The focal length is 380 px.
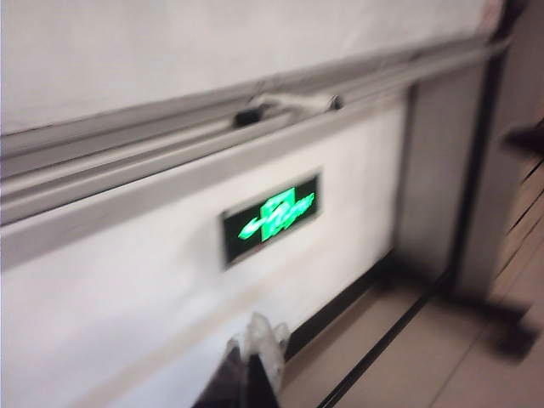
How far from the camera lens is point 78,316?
2.413ft

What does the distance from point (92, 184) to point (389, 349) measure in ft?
3.986

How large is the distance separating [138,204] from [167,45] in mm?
428

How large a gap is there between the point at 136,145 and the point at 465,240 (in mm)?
1344

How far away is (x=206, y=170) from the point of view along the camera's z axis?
0.858 m

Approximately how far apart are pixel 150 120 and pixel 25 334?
51.5 centimetres

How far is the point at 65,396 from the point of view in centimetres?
76.9

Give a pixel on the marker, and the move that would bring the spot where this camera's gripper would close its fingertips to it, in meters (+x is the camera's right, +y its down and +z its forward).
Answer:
(289, 104), offset (0.033, -0.207, 0.245)

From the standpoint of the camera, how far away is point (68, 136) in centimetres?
34.7

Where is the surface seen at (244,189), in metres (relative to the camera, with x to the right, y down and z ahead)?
(-0.084, -0.041, 0.958)

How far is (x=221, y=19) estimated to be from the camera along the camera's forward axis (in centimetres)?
43.1

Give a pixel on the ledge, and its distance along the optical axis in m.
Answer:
[128,144], 0.377 m

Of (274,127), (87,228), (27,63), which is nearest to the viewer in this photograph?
(27,63)

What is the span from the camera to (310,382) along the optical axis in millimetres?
1325

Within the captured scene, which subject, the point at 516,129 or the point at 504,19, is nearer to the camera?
the point at 516,129

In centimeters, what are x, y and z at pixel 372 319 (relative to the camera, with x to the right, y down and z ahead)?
(37.0, 44.3, 150.3)

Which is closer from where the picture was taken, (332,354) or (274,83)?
(274,83)

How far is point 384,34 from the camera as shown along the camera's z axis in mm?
668

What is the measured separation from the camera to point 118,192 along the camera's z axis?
72.1 centimetres
